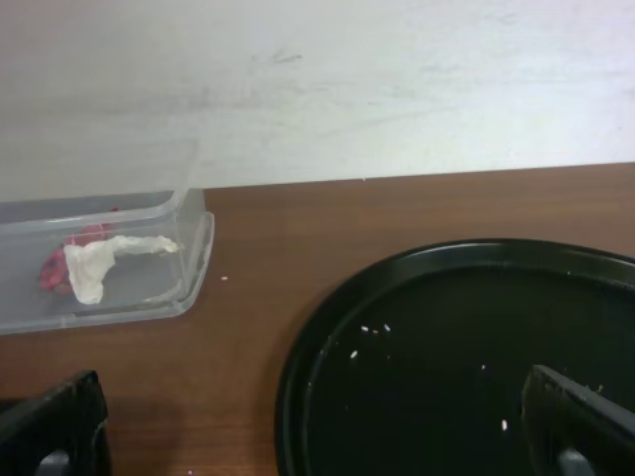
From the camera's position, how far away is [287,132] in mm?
592

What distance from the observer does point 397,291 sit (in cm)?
38.4

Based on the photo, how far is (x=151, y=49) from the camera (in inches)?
21.17

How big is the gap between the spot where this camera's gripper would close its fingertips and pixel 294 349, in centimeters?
21.8

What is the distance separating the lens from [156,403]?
0.300m

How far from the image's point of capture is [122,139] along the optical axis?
1.954ft

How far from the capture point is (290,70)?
552 millimetres

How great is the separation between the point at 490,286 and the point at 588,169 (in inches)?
13.46

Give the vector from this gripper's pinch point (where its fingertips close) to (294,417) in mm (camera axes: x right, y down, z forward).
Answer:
(-13, 78, 173)

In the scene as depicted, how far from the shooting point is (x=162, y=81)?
557 mm

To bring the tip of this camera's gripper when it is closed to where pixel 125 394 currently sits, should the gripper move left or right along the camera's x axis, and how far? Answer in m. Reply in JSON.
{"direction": "left", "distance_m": 0.138}

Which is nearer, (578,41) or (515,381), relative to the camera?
(515,381)

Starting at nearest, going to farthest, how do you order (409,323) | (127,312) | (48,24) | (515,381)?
(515,381), (409,323), (127,312), (48,24)

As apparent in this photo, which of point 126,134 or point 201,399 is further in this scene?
point 126,134

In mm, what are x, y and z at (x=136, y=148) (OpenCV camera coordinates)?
(-254, -126, 603)

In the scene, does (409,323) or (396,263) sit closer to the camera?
(409,323)

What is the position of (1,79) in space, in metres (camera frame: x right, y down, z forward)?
(-0.412, -0.206, 0.554)

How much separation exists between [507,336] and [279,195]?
35.5 centimetres

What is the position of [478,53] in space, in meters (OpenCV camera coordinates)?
(0.203, -0.233, 0.541)

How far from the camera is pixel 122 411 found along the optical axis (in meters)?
0.296

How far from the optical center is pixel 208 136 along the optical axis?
595 millimetres

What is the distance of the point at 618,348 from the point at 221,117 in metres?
0.505

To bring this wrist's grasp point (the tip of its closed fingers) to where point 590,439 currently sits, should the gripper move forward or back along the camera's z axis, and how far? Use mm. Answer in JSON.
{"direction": "back", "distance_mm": 22}

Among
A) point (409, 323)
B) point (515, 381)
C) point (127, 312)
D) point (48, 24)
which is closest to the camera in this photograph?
point (515, 381)

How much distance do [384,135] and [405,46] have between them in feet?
0.376

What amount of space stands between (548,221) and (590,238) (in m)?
0.048

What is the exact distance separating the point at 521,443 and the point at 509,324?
0.107m
